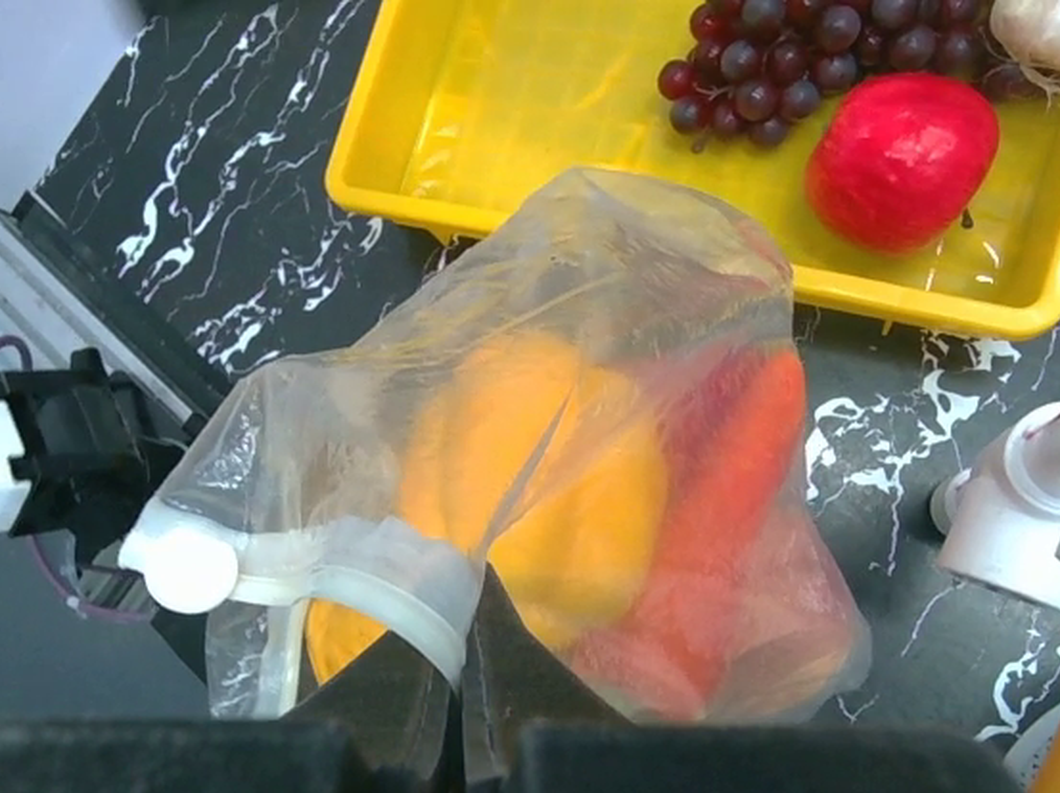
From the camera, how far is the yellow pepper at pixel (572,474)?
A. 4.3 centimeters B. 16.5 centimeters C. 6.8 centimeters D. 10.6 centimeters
B. 16.5 centimeters
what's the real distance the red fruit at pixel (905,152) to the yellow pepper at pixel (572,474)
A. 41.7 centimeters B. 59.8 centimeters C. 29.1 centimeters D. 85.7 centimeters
C. 29.1 centimeters
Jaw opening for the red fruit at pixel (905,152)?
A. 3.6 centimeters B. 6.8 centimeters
B. 6.8 centimeters
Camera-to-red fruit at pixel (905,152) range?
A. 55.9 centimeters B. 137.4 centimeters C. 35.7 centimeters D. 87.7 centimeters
C. 35.7 centimeters
